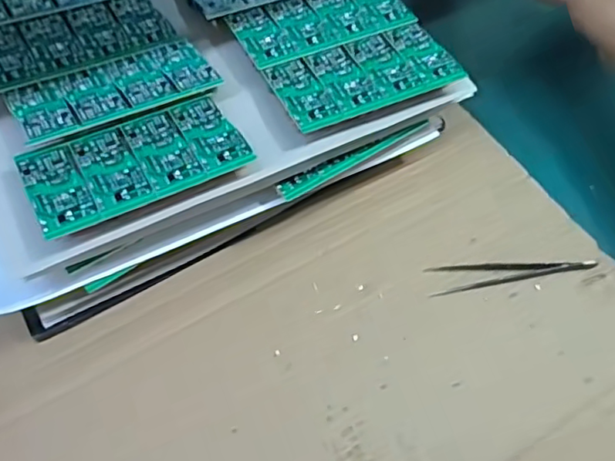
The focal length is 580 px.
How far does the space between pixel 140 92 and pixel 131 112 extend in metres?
0.02

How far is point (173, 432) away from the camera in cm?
38.2

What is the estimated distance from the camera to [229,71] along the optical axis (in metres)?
0.44

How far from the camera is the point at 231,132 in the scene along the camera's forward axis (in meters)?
0.39

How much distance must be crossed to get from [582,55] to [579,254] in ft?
0.66

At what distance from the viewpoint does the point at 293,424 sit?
388 mm

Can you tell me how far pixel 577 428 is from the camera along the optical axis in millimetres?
385

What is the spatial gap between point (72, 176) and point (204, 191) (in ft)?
0.27

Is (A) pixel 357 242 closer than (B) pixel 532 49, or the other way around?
(A) pixel 357 242

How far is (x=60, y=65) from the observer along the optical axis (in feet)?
1.36

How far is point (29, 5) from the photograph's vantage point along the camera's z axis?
0.45m

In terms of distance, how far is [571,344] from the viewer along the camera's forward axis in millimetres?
416

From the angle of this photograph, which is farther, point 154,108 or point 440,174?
point 440,174

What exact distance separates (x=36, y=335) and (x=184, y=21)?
0.898 feet

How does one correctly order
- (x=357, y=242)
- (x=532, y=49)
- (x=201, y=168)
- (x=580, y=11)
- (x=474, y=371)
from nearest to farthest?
(x=201, y=168) < (x=474, y=371) < (x=357, y=242) < (x=580, y=11) < (x=532, y=49)

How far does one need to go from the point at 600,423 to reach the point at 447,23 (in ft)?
1.40

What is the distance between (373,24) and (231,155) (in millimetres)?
169

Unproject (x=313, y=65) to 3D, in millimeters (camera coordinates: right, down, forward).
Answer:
(5, -122, 425)

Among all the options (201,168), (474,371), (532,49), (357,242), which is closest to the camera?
(201,168)

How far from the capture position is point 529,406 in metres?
0.40

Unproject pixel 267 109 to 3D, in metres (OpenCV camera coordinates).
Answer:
(-0.030, -0.089, 0.422)

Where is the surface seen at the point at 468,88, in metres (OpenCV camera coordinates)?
(0.126, -0.111, 0.452)
